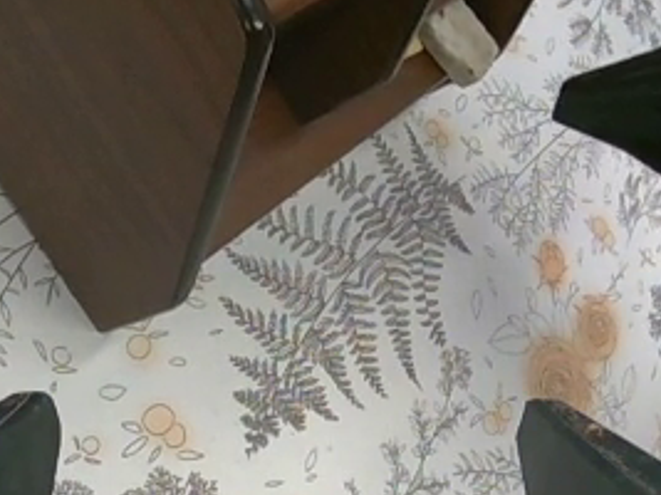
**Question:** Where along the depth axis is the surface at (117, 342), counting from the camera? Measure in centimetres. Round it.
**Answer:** 30

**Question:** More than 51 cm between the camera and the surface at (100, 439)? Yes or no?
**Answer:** no

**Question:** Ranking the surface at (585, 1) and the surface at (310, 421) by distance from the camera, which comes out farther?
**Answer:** surface at (585, 1)

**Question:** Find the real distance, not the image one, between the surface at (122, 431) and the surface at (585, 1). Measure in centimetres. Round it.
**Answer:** 35

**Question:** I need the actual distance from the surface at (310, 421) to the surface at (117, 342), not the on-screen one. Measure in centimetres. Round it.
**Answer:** 8

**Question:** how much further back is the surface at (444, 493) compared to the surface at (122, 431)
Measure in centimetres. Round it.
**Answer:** 7

